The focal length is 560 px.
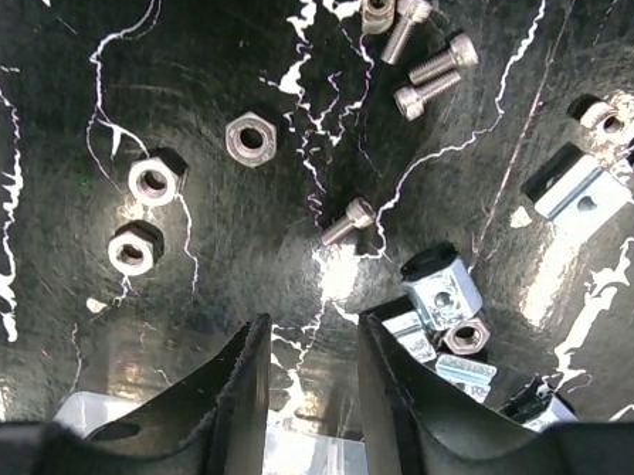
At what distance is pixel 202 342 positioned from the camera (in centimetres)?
18.6

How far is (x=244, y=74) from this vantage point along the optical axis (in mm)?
148

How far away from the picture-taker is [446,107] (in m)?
0.15

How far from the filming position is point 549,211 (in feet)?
0.51

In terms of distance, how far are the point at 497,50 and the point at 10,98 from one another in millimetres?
132

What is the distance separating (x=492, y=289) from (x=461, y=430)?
0.10 meters

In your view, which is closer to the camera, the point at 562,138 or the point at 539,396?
the point at 562,138

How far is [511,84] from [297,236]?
7.3cm

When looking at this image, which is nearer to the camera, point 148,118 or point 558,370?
point 148,118

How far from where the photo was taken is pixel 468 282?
166 millimetres

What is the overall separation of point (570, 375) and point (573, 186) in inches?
2.79

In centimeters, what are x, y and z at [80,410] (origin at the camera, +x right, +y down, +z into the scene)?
(-8.1, 5.9, 18.8)

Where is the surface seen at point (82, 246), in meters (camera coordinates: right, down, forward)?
(-0.073, 0.003, 0.172)

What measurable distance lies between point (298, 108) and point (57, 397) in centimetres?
13.8

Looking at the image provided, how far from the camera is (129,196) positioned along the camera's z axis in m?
0.17

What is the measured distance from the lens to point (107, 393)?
0.20 meters

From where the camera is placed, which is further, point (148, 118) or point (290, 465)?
point (290, 465)

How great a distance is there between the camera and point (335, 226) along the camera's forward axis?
165mm

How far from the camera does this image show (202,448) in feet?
0.22

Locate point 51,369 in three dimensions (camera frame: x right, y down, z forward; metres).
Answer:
(-0.094, 0.047, 0.194)

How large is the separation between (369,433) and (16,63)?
0.432 feet
